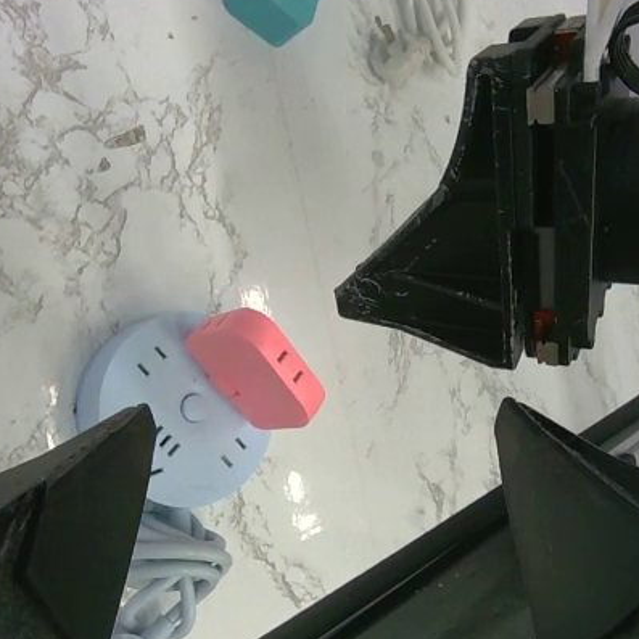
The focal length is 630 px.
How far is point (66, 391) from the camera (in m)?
0.313
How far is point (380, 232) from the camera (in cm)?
46.3
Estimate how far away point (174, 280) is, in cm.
35.5
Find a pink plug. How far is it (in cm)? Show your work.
Position in the image: (250, 361)
Edges: (215, 315), (299, 425)
Span in pixels = √((299 − 215)² + (425 − 315)²) = 138 px
Actual span ≈ 6.7 cm
Distance from the camera = focal length × actual span ÷ span in pixels = 630 × 6.7 ÷ 138 = 30.6 cm
